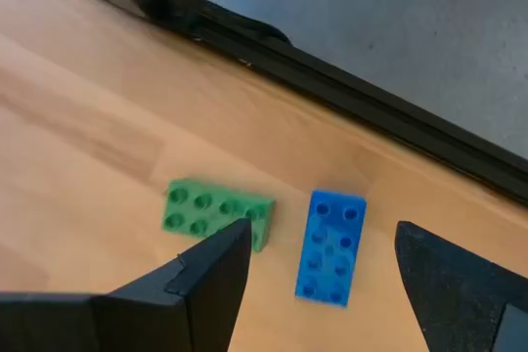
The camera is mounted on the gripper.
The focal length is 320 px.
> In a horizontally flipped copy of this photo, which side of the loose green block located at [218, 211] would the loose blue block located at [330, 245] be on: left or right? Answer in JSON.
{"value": "left"}
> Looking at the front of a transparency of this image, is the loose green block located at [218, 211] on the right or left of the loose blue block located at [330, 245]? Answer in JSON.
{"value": "left"}
